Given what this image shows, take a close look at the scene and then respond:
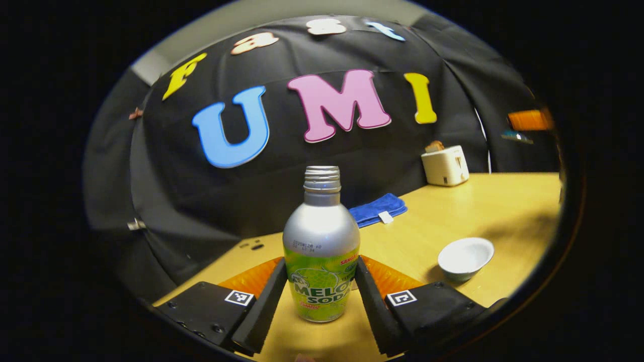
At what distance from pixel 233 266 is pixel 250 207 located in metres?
0.277

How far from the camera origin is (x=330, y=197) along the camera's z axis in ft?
0.371

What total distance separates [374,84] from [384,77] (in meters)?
0.082

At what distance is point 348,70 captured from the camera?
49.5 cm

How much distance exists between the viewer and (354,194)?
60.0 cm

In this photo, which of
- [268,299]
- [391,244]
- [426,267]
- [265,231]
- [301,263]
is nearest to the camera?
[268,299]

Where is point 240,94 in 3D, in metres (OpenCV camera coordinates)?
(-0.328, -0.414, 0.489)

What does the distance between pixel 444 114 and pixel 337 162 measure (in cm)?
63.2

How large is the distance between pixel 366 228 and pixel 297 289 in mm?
349

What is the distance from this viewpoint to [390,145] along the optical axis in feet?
1.885

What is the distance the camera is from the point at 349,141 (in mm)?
559

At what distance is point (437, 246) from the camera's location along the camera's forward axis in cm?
22.0

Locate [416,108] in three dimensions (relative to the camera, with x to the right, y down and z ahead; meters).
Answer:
(0.415, -0.380, 0.545)

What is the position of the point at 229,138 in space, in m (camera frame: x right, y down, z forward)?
(-0.356, -0.203, 0.518)

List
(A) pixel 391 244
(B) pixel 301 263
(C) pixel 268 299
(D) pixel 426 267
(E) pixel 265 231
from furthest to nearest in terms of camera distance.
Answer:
1. (E) pixel 265 231
2. (A) pixel 391 244
3. (D) pixel 426 267
4. (B) pixel 301 263
5. (C) pixel 268 299

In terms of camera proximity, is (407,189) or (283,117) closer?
(283,117)

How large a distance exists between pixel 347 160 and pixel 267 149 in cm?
29.6

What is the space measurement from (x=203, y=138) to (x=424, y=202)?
88.7 cm

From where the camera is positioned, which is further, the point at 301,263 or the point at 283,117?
the point at 283,117

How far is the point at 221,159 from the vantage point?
528mm

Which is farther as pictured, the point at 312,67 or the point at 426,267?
the point at 312,67

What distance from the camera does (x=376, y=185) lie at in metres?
0.601

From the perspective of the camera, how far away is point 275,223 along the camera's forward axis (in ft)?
1.991
